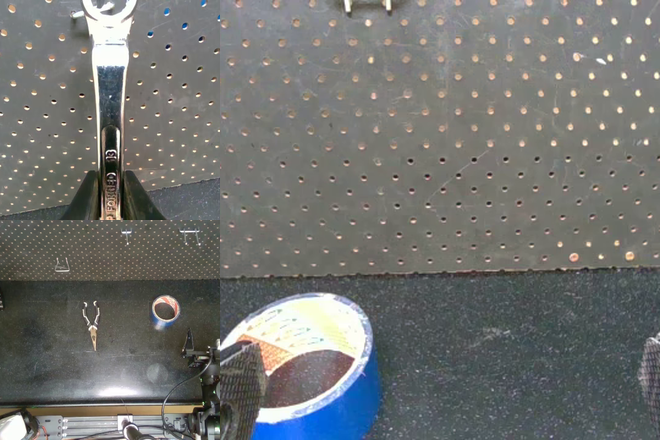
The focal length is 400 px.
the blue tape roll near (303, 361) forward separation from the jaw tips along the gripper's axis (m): 0.128
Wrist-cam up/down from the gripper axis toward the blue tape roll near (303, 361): down
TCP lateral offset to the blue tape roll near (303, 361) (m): left 0.109
